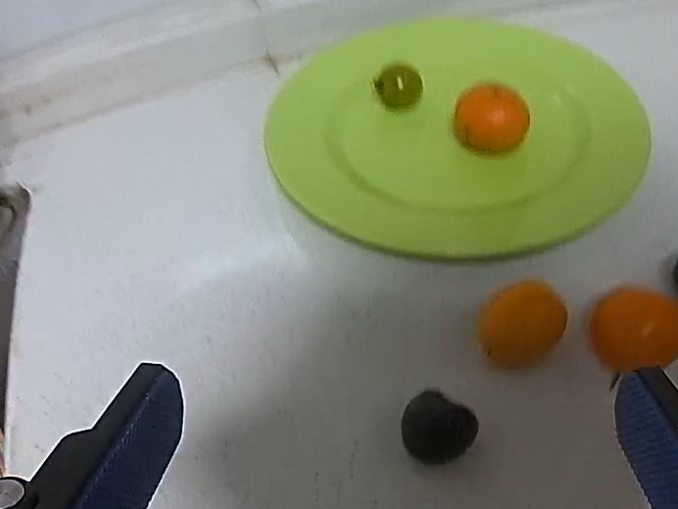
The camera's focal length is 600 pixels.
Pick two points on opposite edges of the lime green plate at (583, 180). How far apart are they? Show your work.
Actual span ≈ 21.5 cm
Opposite edges: (263, 138), (651, 138)
Apparent span = 651 - 263 = 388 px
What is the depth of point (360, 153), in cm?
33.3
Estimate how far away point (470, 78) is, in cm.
38.0
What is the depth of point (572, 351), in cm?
24.1
